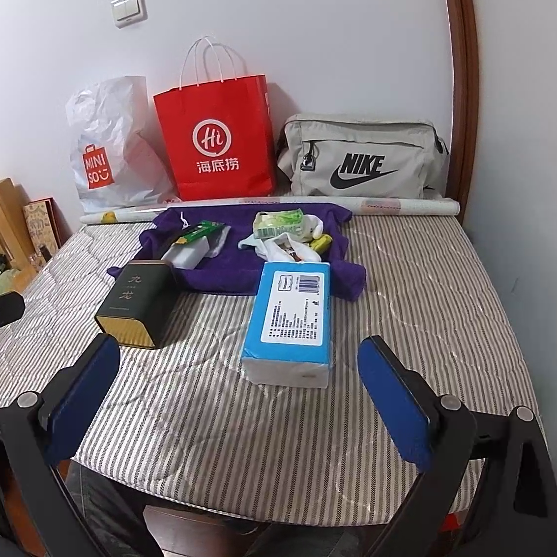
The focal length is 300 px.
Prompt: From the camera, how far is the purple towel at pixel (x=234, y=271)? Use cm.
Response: Maybe 43.7 cm.

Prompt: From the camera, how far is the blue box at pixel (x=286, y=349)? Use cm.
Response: Maybe 29.2 cm.

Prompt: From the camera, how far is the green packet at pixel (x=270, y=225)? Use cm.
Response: Maybe 45.0 cm.

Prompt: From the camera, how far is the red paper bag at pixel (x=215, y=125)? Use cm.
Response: Maybe 59.6 cm.

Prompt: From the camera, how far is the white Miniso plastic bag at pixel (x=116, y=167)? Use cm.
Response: Maybe 62.1 cm.

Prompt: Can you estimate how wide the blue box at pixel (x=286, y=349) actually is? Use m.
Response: My estimate is 0.088 m.

